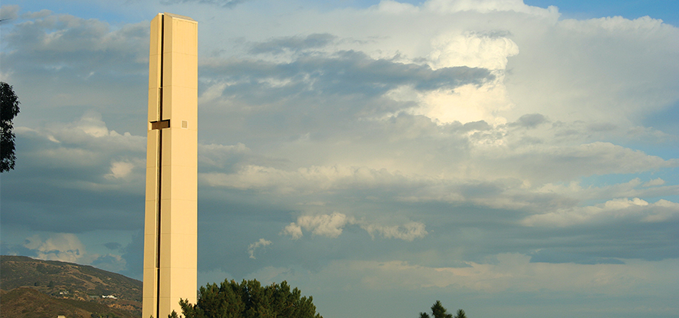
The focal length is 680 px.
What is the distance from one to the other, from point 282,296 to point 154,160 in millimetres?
12323

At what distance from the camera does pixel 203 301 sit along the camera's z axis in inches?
1636

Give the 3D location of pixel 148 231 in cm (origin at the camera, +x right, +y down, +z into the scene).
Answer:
(-1258, 474, 4462)

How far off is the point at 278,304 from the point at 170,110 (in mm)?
14430

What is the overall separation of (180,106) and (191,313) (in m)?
13.5

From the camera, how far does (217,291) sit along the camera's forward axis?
42312 millimetres

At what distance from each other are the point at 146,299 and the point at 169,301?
79.0 inches

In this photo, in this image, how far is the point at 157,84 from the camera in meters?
45.0

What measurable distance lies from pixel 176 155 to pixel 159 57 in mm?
6654

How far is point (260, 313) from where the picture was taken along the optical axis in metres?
41.2

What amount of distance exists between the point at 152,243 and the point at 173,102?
9303 mm

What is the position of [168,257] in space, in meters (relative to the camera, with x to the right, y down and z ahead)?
(-10.97, 6.28, 43.44)

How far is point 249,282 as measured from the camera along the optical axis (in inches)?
1737

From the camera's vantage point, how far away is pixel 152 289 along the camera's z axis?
4372 cm

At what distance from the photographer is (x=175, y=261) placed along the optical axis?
43531 millimetres

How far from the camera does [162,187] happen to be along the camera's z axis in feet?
145

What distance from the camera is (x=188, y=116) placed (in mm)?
45125

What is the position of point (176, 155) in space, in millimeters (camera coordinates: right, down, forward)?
(-10643, -200, 44344)
